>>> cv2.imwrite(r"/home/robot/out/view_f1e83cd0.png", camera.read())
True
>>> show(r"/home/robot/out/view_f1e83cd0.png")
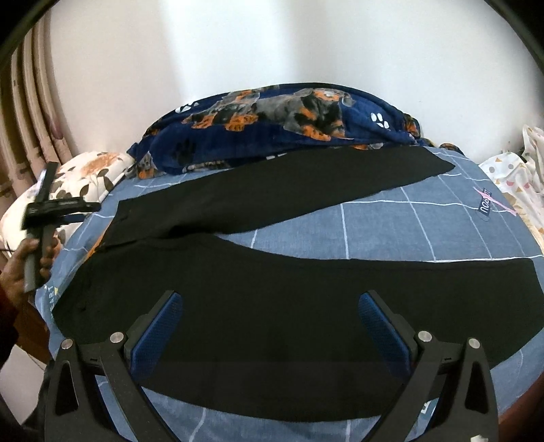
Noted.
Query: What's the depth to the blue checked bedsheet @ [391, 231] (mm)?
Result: around 258 mm
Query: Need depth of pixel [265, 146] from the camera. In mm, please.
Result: around 441 mm
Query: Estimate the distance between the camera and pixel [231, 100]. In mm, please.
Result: around 493 mm
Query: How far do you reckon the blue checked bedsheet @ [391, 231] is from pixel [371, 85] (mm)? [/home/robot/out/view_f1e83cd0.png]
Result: around 492 mm
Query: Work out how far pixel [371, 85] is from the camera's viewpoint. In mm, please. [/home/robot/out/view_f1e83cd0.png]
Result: around 454 mm
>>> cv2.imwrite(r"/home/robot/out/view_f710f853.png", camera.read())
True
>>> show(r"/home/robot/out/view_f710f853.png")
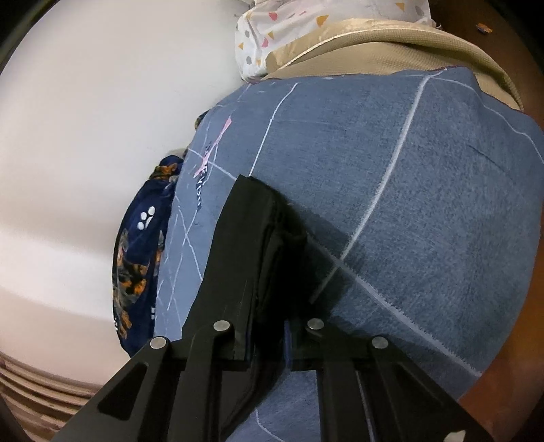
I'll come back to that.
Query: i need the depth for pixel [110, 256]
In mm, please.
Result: around 600 mm
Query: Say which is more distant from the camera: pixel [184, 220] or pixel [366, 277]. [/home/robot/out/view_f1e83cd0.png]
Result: pixel [184, 220]
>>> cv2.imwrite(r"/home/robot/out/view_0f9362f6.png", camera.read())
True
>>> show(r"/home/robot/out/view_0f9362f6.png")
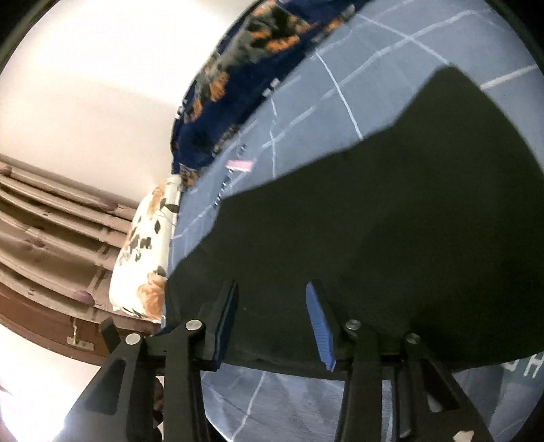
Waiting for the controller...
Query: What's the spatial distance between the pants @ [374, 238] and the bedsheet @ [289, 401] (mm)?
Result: around 144 mm
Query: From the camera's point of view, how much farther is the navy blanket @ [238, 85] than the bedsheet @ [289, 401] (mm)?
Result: around 231 mm
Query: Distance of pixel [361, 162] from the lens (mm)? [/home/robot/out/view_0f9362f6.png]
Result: around 151 mm
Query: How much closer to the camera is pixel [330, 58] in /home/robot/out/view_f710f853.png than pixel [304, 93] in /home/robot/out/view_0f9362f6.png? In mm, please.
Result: 91 mm
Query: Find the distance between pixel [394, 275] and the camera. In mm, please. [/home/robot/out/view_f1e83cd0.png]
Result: around 204 mm
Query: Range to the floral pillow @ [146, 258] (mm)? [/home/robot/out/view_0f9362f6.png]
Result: around 696 mm
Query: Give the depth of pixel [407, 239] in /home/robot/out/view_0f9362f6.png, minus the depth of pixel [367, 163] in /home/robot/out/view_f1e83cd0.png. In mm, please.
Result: -278 mm
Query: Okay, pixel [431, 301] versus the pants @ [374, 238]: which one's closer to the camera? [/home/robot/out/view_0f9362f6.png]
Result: pixel [431, 301]
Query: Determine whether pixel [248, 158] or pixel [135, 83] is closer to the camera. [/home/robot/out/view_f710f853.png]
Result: pixel [248, 158]
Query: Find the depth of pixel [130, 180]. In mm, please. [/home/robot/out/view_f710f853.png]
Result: around 549 mm
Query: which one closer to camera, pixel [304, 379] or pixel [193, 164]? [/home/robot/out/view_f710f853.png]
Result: pixel [304, 379]
